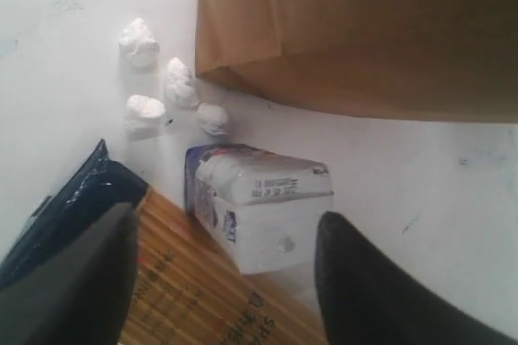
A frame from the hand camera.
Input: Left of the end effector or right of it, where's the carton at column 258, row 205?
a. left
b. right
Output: b
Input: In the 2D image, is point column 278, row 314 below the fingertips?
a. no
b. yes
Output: b
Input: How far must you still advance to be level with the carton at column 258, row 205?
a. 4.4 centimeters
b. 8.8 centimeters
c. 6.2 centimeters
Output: a
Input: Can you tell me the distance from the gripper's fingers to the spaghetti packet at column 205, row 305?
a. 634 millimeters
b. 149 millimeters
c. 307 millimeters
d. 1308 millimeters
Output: b
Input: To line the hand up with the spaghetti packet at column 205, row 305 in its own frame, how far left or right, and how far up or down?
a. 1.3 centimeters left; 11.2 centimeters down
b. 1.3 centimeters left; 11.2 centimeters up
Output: a
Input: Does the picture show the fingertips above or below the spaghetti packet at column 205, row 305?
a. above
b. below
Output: a
